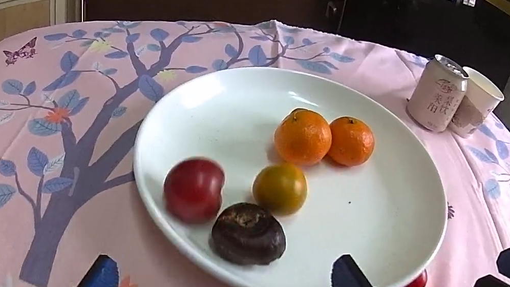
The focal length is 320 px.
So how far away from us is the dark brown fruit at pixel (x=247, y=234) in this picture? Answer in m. 0.184m
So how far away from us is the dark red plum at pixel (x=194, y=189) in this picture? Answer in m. 0.188m
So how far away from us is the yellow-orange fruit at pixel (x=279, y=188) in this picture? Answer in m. 0.206m
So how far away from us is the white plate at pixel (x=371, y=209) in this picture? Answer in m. 0.236m
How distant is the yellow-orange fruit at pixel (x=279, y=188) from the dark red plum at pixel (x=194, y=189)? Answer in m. 0.058m
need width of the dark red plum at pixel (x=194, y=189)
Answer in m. 0.036m
